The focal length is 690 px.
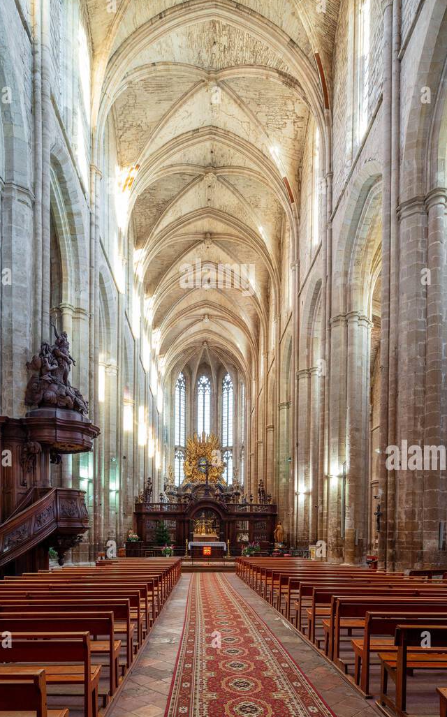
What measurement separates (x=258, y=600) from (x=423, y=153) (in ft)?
29.2

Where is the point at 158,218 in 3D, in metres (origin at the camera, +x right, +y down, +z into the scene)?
(-3.29, -7.07, 34.37)

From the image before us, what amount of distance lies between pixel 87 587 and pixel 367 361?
13.6m

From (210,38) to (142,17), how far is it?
3.57 meters

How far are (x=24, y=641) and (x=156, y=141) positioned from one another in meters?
26.1

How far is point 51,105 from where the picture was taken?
1401cm

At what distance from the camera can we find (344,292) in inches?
782

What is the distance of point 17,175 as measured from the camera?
12.2 metres

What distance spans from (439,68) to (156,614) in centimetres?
1037

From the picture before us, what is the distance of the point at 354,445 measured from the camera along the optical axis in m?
18.9

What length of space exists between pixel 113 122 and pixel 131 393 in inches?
491

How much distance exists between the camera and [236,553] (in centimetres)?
3362

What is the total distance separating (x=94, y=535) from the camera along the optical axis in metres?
20.2

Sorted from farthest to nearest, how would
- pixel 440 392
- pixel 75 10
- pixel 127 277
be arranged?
pixel 127 277, pixel 75 10, pixel 440 392

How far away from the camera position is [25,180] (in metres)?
12.4

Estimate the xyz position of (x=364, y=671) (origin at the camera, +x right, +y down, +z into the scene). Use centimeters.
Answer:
(104, 232, 532)

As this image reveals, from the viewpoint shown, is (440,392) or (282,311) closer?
(440,392)

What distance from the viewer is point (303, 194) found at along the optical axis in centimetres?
2775

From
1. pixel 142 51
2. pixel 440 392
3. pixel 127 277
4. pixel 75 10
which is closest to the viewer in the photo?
pixel 440 392

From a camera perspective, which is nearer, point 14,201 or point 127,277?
point 14,201

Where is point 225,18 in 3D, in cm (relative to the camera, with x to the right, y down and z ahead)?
(8, -1109, 2185)

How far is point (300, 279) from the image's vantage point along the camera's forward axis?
92.1ft

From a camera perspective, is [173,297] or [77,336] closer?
[77,336]
